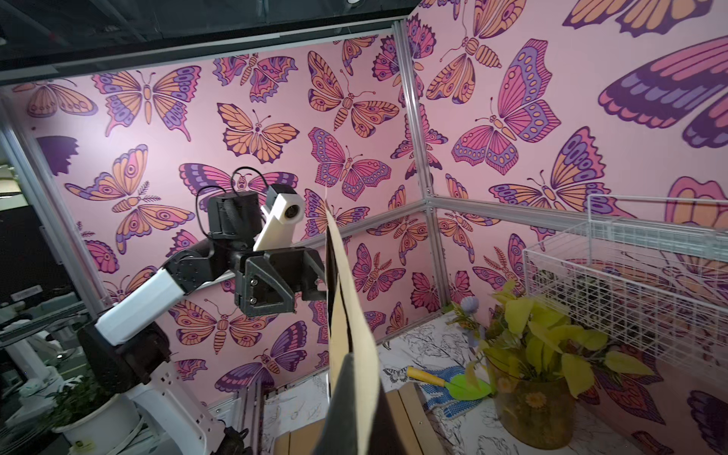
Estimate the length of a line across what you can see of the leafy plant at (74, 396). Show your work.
Actual span: about 10.1 cm
Edge pixels: (68, 384), (84, 416)
Span in the image = sqrt((84 - 68)^2 + (416 - 384)^2) = 36 px
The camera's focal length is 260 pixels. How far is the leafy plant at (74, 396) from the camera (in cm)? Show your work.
Distance = focal length * actual span / span in the image = 260 * 10.1 / 36 = 72.9 cm
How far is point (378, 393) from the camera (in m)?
0.070
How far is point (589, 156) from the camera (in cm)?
44.5
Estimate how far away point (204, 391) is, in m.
0.816
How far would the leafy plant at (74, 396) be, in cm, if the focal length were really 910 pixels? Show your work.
Distance = focal length * actual span / span in the image = 910 * 10.1 / 36 = 255.3 cm
